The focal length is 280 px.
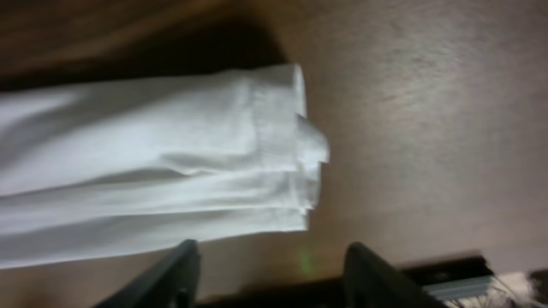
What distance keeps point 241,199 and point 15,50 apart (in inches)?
5.65

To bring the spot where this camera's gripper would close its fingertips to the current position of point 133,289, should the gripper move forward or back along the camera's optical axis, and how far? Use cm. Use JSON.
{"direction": "back", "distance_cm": 3.4}

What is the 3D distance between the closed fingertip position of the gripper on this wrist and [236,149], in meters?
0.064

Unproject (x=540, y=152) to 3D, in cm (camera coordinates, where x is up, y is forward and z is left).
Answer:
(0.0, 19.6, -19.1)

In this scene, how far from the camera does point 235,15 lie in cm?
13.0

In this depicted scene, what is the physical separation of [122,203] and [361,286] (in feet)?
0.539

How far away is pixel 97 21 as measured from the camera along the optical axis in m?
0.130

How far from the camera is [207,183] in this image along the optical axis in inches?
6.78

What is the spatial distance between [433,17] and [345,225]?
174 mm

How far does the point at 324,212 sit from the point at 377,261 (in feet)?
0.525

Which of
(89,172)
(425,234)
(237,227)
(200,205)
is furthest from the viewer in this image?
(425,234)

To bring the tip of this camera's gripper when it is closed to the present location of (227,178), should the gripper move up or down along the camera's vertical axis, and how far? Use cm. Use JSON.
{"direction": "up", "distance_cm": 1.9}

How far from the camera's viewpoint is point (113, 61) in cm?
14.3

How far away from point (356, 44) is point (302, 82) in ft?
0.108

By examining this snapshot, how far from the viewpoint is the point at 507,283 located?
346 millimetres

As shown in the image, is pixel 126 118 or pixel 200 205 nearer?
pixel 126 118

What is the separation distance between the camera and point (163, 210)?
193 mm

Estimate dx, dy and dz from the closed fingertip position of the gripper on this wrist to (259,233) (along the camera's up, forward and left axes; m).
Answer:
(-0.039, 0.158, 0.011)

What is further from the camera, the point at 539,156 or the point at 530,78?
the point at 539,156

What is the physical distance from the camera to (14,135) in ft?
0.502

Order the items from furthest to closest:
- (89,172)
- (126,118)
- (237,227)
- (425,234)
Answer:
(425,234)
(237,227)
(89,172)
(126,118)

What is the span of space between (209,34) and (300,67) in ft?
0.163

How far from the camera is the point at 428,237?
0.874ft

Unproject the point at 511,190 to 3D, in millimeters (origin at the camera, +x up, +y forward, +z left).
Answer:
(-30, 223, -194)

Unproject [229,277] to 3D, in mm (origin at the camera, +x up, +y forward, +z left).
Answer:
(-139, 309, 48)

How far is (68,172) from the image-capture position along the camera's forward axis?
6.36 inches

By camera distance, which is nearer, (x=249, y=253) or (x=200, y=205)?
(x=200, y=205)
